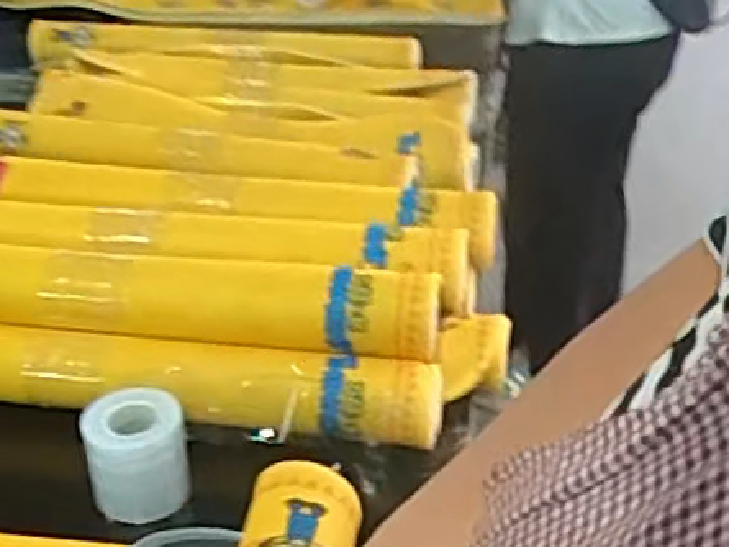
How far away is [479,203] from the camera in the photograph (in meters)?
0.800

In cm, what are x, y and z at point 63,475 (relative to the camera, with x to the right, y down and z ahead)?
(-25.4, 17.1, 81.7)

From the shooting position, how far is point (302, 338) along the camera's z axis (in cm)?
71.0

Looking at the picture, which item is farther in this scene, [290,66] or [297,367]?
[290,66]

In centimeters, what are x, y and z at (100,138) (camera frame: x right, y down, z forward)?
(-28.3, -14.4, 104.9)

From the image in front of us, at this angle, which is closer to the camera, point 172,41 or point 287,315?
point 287,315

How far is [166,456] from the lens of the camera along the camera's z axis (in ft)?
2.028

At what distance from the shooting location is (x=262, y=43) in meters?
1.293

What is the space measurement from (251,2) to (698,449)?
1.507m

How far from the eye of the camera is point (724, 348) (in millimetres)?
228

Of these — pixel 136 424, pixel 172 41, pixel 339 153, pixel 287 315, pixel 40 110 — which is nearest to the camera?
pixel 136 424

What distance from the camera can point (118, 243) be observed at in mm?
776

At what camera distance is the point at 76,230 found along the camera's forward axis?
0.790 meters

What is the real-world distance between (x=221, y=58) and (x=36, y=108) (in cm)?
25.0

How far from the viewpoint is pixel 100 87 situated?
1155 millimetres

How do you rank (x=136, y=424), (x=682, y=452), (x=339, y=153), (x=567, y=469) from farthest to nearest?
(x=339, y=153) → (x=136, y=424) → (x=567, y=469) → (x=682, y=452)

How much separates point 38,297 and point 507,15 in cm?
108.5

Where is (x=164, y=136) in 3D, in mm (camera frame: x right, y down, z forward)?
(-216, -148, 1063)

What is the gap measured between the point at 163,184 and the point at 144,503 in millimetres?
320

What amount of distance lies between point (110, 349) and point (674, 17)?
3.970 ft

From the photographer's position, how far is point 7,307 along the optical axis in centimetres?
73.2

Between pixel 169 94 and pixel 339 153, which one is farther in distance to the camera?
pixel 169 94

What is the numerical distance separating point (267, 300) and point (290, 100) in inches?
18.30
